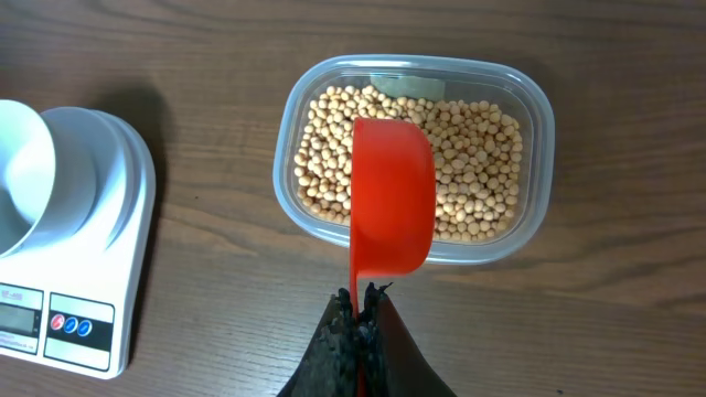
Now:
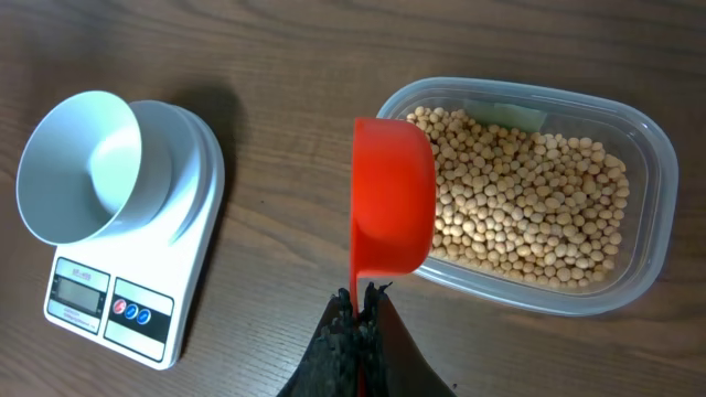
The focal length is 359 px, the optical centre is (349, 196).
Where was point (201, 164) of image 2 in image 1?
[127, 167]
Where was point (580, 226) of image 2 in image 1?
[485, 182]
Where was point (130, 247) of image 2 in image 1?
[62, 259]
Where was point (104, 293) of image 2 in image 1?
[39, 311]
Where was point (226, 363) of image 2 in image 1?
[177, 361]
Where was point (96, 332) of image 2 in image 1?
[35, 352]
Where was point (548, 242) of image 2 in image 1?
[458, 200]
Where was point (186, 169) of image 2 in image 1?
[112, 173]
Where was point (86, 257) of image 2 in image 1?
[12, 277]
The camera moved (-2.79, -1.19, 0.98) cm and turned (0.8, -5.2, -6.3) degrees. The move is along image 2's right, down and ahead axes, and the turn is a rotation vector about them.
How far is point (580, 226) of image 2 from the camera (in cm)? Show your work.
Same point in image 1: (485, 182)
Lens distortion: small
Without the rotation = (485, 182) rotated by (-0.8, 5.2, 6.3) degrees = (524, 204)
Parallax in x = 524 - 580 = -56 px
Pixels from centre = 524 - 349 = 175 px
Depth = (focal length * move right - pixels from centre * move ahead) / parallax = (359 * (-2.79) - 175 * 0.98) / (-56) = (-1001.61 - 171.5) / (-56) = -1173.11 / (-56) = 20.9 cm
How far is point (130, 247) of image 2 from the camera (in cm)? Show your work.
Same point in image 1: (62, 259)
Lens distortion: small
Without the rotation = (62, 259) rotated by (-0.8, 5.2, 6.3) degrees = (106, 232)
Parallax in x = 106 - 130 = -24 px
Pixels from centre = 106 - 349 = -243 px
Depth = (focal length * move right - pixels from centre * move ahead) / parallax = (359 * (-2.79) - (-243) * 0.98) / (-24) = (-1001.61 - (-238.14)) / (-24) = -763.47 / (-24) = 31.8 cm
